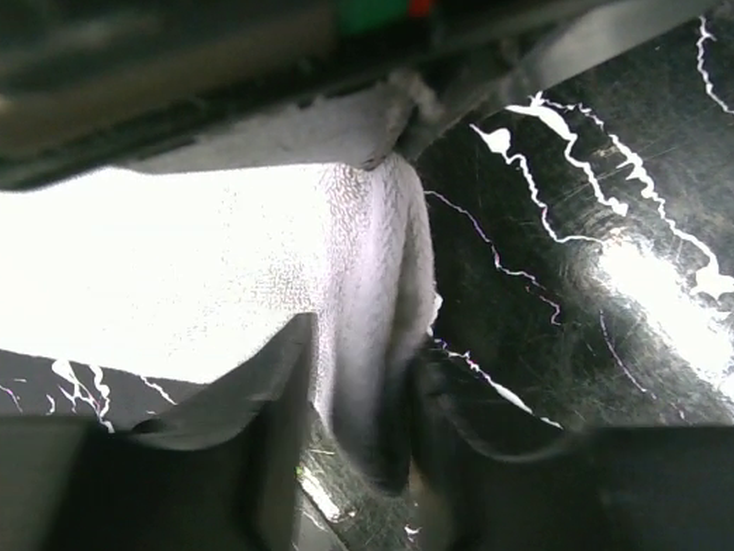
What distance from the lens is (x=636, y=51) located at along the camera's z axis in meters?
0.146

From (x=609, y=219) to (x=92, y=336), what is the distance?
182 mm

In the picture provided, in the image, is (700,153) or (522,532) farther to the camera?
(700,153)

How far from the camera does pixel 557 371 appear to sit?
0.532 ft

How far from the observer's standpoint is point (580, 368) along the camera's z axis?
0.525 feet

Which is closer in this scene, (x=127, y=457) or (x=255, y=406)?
(x=127, y=457)

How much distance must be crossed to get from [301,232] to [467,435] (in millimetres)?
113

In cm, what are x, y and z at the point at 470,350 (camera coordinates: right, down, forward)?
(3.2, 2.3, 16.9)

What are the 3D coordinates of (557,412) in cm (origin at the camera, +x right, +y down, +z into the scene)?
(5.7, 4.1, 16.3)

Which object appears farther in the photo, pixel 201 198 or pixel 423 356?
pixel 201 198

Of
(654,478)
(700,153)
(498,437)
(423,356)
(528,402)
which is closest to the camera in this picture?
(654,478)

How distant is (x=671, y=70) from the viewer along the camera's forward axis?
144 mm

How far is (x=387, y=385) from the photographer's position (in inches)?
4.80

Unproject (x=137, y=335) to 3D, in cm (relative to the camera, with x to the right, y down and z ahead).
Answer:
(-8.3, 2.2, 19.7)

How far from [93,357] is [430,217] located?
0.137 meters

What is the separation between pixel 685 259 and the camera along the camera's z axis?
14.8 cm

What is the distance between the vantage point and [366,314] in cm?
12.6

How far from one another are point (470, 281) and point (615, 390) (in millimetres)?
51

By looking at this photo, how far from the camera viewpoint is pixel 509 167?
0.522 feet

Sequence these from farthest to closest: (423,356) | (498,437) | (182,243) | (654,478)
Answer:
(182,243) > (423,356) > (498,437) > (654,478)

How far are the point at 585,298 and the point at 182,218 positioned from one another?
0.132 meters

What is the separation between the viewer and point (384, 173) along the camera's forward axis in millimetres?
131
